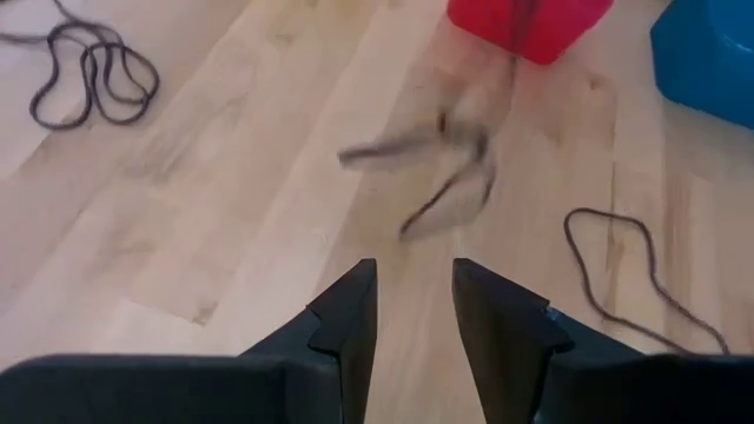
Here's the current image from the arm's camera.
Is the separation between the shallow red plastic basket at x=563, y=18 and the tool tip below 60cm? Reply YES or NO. YES
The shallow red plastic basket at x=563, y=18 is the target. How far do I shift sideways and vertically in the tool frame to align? right by 13.7cm, up by 10.1cm
